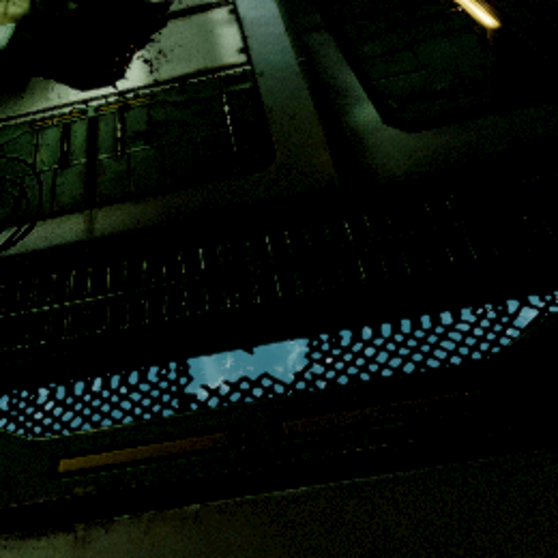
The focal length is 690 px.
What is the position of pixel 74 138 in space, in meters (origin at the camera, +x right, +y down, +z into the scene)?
(-1.09, -0.75, 3.44)

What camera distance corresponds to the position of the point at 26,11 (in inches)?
147

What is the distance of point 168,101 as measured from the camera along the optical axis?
3506 millimetres

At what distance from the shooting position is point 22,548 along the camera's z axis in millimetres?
2269

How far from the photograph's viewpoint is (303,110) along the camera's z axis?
3.35 m

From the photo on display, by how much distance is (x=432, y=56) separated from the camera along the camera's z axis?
3781mm

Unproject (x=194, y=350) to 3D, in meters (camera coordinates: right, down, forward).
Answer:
(-0.34, 0.25, 2.66)

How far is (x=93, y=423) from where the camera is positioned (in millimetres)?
2567

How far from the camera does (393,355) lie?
8.60ft

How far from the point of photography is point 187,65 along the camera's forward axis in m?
3.68

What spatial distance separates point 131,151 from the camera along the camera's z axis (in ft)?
10.9
